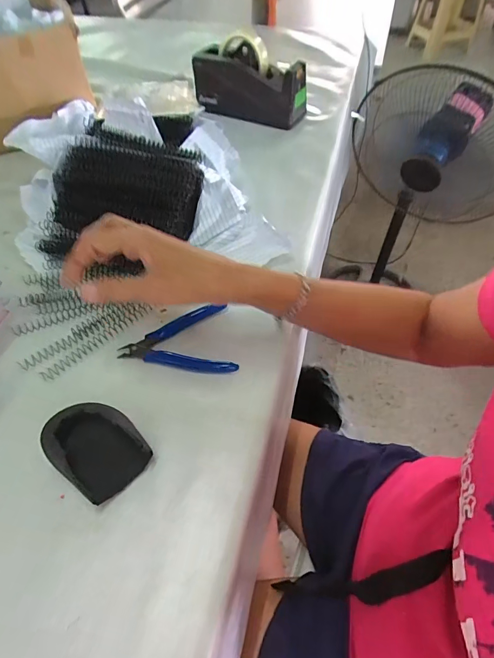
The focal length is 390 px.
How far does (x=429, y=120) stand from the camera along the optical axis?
775 millimetres

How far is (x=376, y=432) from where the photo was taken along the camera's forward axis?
1.19 m

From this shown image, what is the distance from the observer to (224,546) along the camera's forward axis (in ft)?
0.98

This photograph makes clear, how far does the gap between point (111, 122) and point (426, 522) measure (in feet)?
2.00

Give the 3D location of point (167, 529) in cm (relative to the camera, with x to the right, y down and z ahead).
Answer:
(-6.1, 15.5, 30.1)

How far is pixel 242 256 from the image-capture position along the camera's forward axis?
19.07 inches

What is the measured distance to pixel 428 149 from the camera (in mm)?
852

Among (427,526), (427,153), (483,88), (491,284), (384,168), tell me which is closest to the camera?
(491,284)

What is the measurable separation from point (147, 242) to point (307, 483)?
1.225 feet

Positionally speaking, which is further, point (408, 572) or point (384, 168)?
point (384, 168)

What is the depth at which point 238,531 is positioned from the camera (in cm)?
30.6

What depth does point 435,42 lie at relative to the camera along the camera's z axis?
78.32 inches

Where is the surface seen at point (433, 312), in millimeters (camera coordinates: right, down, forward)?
(183, -16, 382)

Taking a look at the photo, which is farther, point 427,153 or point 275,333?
point 427,153

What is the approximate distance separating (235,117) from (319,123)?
0.496ft

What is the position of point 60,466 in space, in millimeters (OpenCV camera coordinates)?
(-151, 111, 315)

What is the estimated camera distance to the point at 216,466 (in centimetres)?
32.9

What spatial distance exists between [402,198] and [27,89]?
826 mm

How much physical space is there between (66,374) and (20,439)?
7.1 cm

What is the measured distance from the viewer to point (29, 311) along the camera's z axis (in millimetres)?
430

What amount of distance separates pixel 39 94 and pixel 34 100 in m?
0.01

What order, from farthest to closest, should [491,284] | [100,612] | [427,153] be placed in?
[427,153]
[491,284]
[100,612]

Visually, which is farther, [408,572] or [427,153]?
[427,153]
